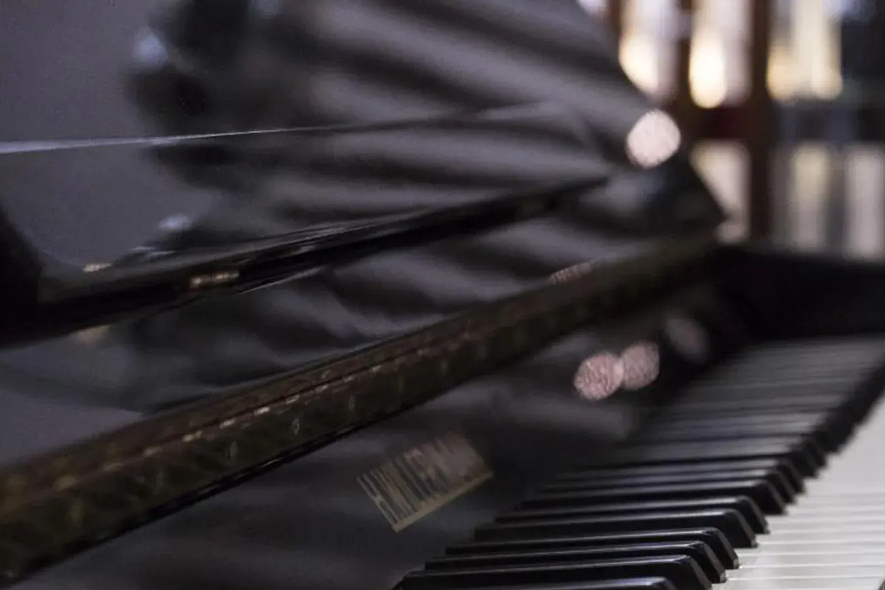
the piano brand logo distance from viewpoint (inches): 31.2
